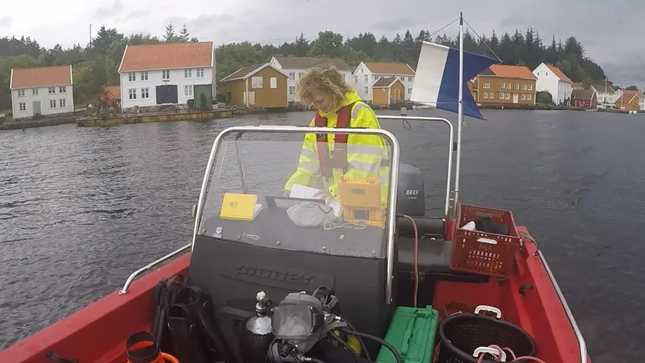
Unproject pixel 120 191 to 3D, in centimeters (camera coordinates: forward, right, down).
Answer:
(1350, -546, 27)

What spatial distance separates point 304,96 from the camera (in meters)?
3.58

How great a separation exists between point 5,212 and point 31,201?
1.11 meters

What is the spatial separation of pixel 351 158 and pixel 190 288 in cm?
116

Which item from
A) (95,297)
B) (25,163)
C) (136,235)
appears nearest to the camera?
(95,297)

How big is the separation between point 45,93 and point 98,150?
3824 centimetres

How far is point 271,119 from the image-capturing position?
134ft

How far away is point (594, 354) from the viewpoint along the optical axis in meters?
5.77

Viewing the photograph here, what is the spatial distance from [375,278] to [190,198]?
34.0ft

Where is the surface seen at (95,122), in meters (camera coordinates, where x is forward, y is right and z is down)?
(41.37, -18.77, -4.87)

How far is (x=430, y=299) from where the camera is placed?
3894 millimetres

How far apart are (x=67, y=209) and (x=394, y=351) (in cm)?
1150

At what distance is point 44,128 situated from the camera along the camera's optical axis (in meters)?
42.5

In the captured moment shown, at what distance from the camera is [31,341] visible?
2.20 meters

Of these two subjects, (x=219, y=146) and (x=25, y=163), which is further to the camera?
(x=25, y=163)

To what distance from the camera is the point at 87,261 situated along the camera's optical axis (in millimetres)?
8262

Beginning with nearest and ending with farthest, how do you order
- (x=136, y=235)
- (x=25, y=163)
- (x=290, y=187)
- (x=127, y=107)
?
(x=290, y=187) < (x=136, y=235) < (x=25, y=163) < (x=127, y=107)

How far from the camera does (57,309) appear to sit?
670 centimetres

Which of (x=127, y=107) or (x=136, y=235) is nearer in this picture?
(x=136, y=235)

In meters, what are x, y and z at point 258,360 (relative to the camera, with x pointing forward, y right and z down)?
(2.21, -0.28, 0.79)

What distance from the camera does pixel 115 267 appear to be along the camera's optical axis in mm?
7990

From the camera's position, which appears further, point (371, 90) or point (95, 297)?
point (371, 90)

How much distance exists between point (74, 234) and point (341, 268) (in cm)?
865
